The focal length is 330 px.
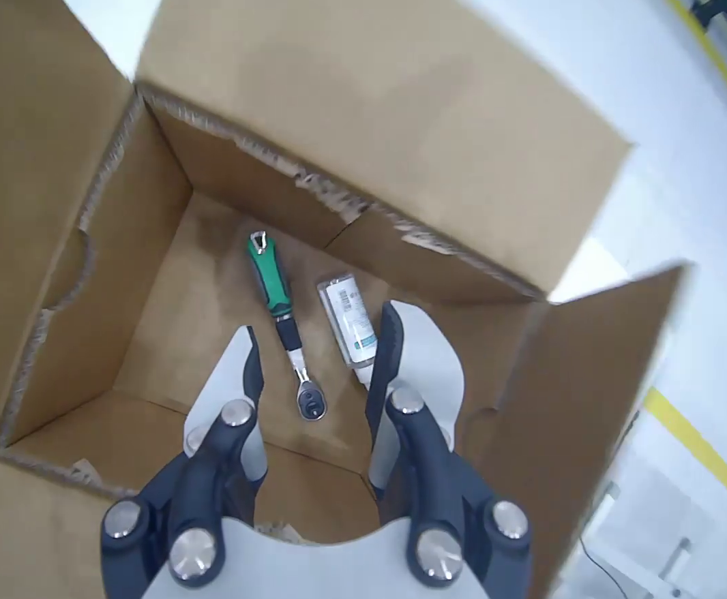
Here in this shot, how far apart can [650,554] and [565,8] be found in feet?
7.488

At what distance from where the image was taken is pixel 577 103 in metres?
0.218

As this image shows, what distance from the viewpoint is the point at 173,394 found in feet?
1.046

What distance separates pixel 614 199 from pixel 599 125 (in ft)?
4.594

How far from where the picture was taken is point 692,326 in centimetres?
145.7

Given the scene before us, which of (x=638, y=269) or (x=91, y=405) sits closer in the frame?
(x=91, y=405)

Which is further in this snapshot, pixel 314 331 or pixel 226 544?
pixel 314 331

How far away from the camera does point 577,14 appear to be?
1290 mm

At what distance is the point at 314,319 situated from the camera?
359mm

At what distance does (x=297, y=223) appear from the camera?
0.964ft

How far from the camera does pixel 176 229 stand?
31.3 centimetres

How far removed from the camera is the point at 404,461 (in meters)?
0.078

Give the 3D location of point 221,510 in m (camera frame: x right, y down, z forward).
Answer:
(-0.029, 0.044, 0.064)

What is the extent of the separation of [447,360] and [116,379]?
0.340 m

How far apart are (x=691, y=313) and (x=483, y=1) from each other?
5.017 ft

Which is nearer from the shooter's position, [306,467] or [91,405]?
[91,405]

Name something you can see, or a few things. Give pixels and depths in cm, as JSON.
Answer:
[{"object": "ratchet wrench", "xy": [288, 327], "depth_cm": 32.4}, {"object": "small labelled bottle", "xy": [350, 321], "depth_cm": 33.7}]

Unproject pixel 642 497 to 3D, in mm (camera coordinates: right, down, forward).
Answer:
(1162, 823, 1361)
